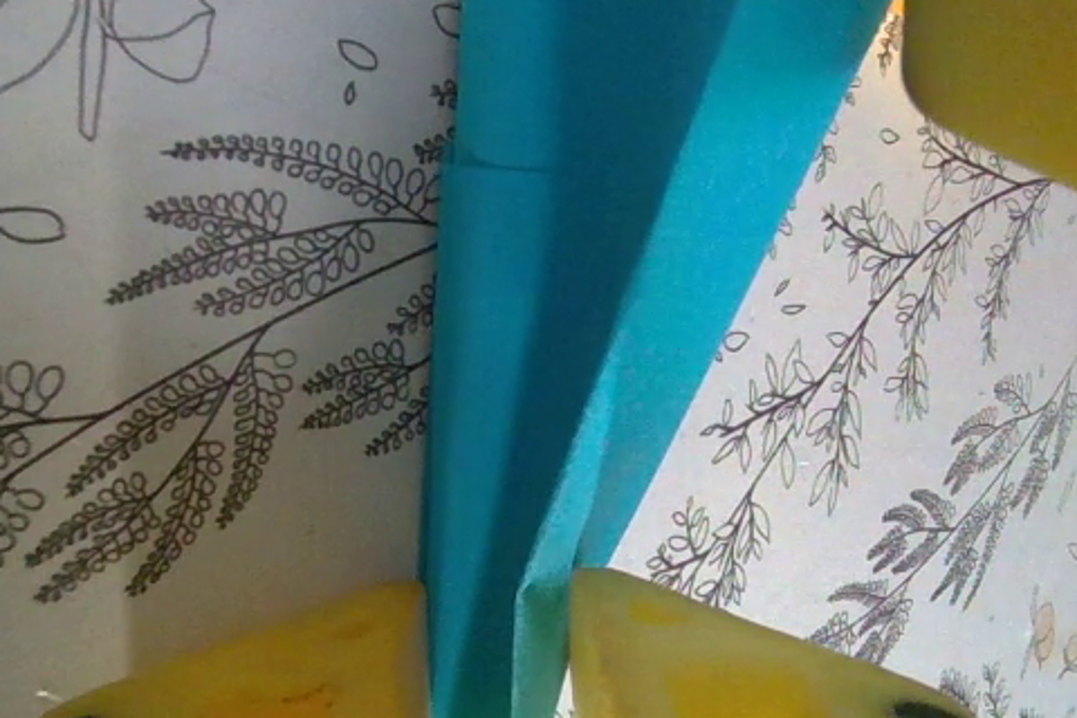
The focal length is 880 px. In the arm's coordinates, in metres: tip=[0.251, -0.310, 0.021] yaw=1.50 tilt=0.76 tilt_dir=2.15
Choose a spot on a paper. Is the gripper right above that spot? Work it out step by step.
Paper: at (651, 93)
Where the gripper would land: (485, 609)
Offset right in the image ≈ 0.017 m
Offset up in the image ≈ 0.057 m
Image right, in the arm's axes = (cos(yaw), sin(yaw)) = (cos(1.50), sin(1.50)) = (0.071, 0.997)
Image up, in the arm's axes = (-sin(yaw), cos(yaw)) = (-0.997, 0.071)
Move = offset right × image right + offset up × image up = 0.017 × (0.071, 0.997) + 0.057 × (-0.997, 0.071) = (-0.056, 0.021) m
Goal = tip + move = (0.251, -0.310) + (-0.056, 0.021) = (0.195, -0.289) m
Distance to move = √((-0.056)² + 0.021²) = 0.060 m
Lined up (within 0.02 m)? 0.060 ≥ 0.02, so no
